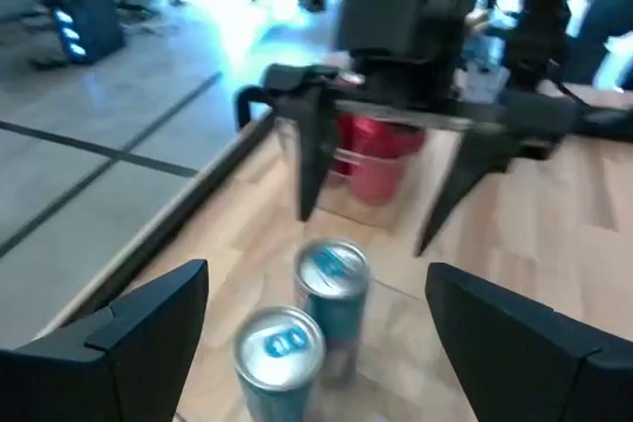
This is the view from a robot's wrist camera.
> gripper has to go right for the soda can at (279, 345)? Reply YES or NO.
NO.
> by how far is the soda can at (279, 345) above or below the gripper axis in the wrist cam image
9.0 cm down.
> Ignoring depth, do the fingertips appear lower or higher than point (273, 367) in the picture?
Higher.
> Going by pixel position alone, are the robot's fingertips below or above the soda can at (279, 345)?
Above.
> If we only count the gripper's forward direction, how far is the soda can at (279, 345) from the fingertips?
~8.4 cm.
